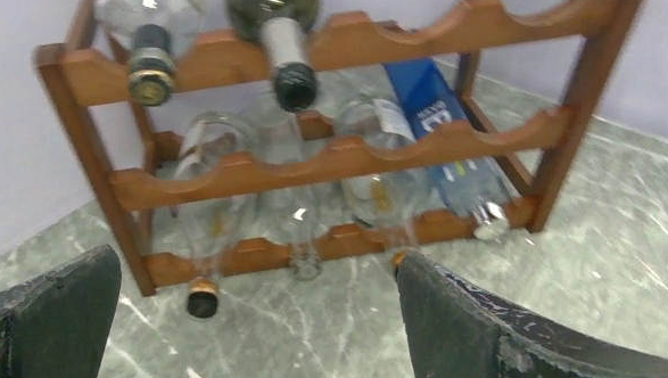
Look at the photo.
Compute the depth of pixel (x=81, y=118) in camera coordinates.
34.0 cm.
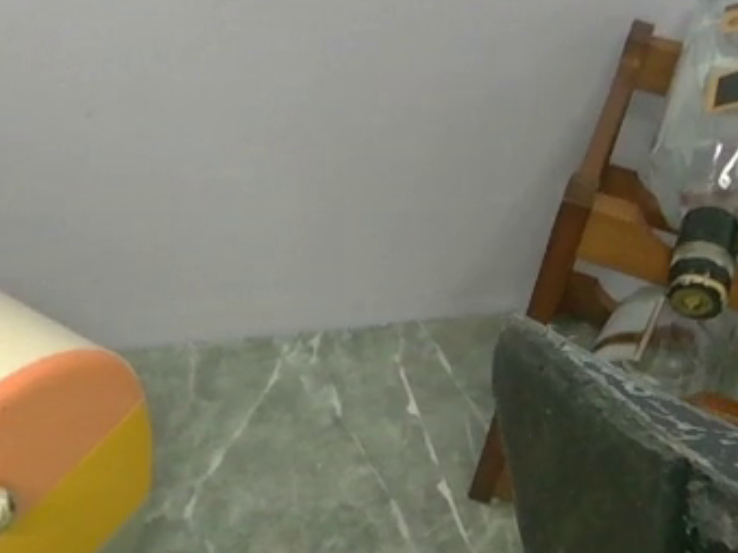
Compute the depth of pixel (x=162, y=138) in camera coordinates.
63.7 cm.
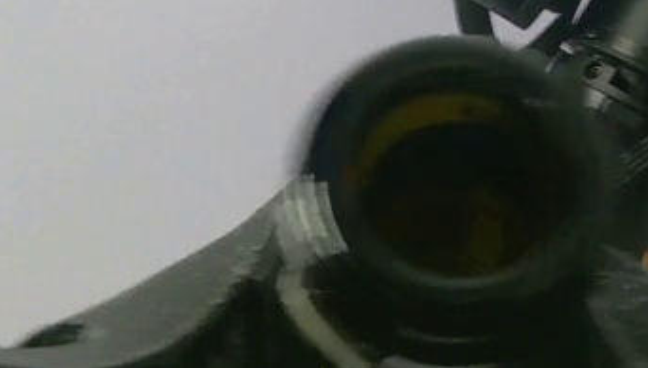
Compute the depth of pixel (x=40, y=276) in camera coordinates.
70.3 cm.
